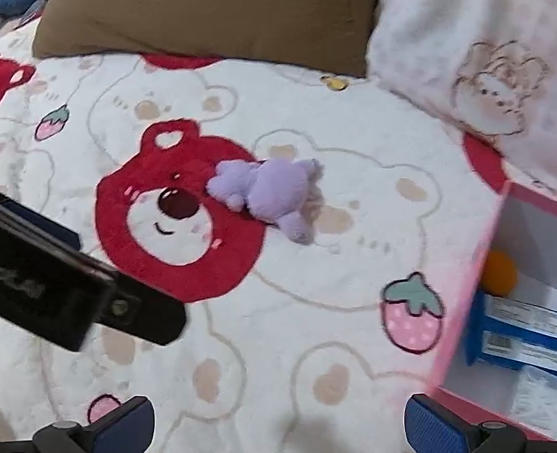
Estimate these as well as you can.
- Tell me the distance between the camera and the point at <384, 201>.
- 47.0 cm from the camera.
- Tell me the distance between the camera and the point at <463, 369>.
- 34.0 cm from the camera.
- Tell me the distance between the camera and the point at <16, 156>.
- 56.6 cm from the camera.
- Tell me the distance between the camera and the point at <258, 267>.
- 43.3 cm from the camera.
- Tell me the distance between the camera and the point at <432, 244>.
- 43.3 cm from the camera.
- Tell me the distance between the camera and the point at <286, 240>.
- 45.1 cm from the camera.
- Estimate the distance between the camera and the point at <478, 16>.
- About 43.5 cm from the camera.
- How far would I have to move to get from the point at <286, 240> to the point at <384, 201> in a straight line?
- About 11.6 cm.
